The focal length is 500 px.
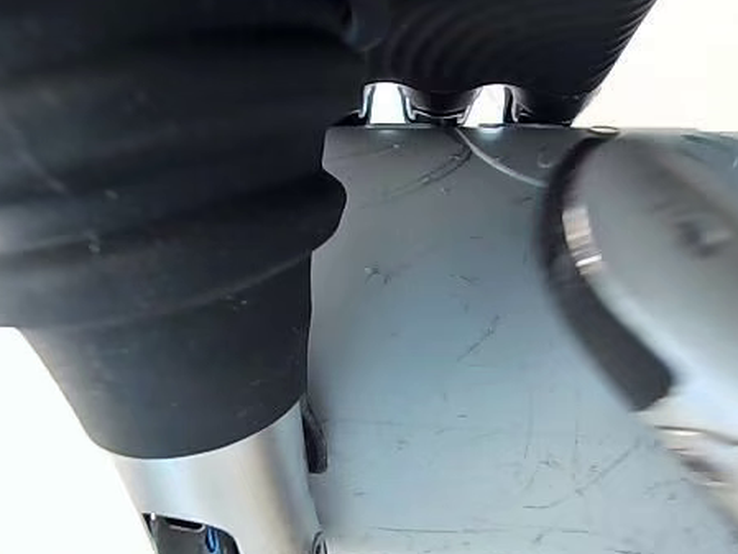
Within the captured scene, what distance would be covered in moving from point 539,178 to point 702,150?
0.081 ft

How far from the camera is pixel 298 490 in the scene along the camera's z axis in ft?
0.24

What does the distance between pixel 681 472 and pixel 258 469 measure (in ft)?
0.22

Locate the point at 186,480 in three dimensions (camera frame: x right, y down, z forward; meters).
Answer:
(-0.024, 0.027, 0.063)

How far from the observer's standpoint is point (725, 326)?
60mm

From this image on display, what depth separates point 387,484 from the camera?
0.272 ft

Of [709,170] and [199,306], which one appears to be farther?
[709,170]

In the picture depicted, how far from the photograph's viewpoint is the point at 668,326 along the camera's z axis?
0.196ft

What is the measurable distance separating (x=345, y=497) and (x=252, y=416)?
0.03m

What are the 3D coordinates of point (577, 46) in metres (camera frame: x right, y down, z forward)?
(0.031, -0.034, 0.078)

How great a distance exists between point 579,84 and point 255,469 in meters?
0.08

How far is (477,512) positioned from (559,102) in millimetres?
76

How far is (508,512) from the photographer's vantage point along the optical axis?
0.266ft

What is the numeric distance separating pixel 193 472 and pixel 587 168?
0.07 meters

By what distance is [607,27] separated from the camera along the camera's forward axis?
7.5 cm

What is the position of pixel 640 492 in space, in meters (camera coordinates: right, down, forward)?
(0.045, 0.035, 0.078)

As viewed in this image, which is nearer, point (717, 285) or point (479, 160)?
point (717, 285)

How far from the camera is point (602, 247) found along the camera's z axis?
0.06 meters

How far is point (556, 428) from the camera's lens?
3.13 inches

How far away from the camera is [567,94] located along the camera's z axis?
0.09 metres

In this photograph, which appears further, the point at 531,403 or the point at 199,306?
the point at 531,403
